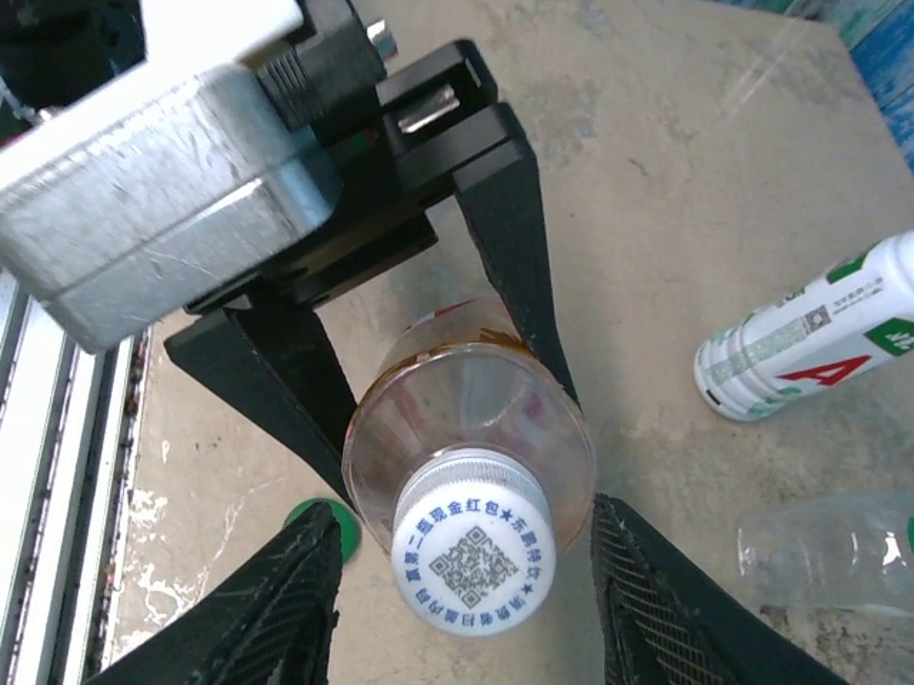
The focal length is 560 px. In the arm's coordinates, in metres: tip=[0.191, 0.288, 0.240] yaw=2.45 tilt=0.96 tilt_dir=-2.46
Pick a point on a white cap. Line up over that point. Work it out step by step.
White cap: pixel (474, 543)
Where the gripper would land: (465, 529)
Offset right in the image ≈ 0.001 m
Offset up in the image ≈ -0.002 m
Image right, in the arm's axes = (cos(yaw), sin(yaw)) = (cos(2.45), sin(2.45)) = (-0.770, 0.638)
Image up, in the arm's axes = (-sin(yaw), cos(yaw)) = (-0.638, -0.770)
Move = offset right × image right + offset up × image up = 0.001 × (-0.770, 0.638) + (-0.002) × (-0.638, -0.770) = (0.001, 0.002) m
Goal = tip + move = (0.191, 0.288) + (0.001, 0.002) = (0.192, 0.290) m
Distance to move = √(0.001² + 0.002²) = 0.002 m
Already lined up (within 0.02 m)? 0.002 < 0.02, so yes
